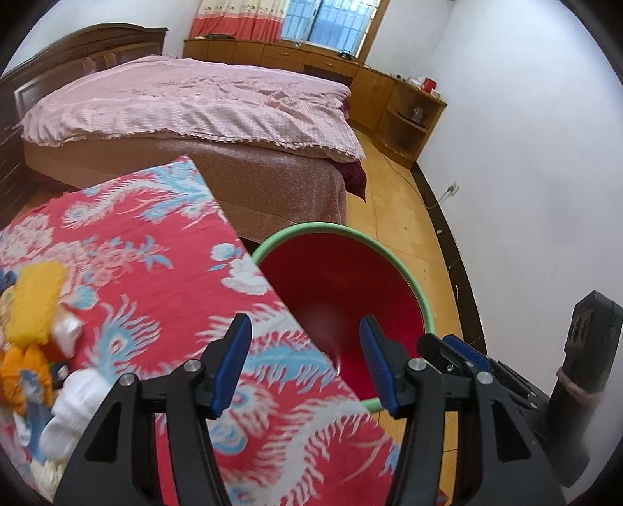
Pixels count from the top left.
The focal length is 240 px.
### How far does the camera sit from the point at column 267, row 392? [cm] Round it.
That's 16 cm.

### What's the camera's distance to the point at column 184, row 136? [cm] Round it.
Depth: 57 cm.

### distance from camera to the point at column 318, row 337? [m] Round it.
0.47 m or so.

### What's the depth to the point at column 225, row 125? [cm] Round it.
Approximately 60 cm.

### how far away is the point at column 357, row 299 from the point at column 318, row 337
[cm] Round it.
~13 cm

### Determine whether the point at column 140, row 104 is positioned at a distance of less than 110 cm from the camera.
Yes

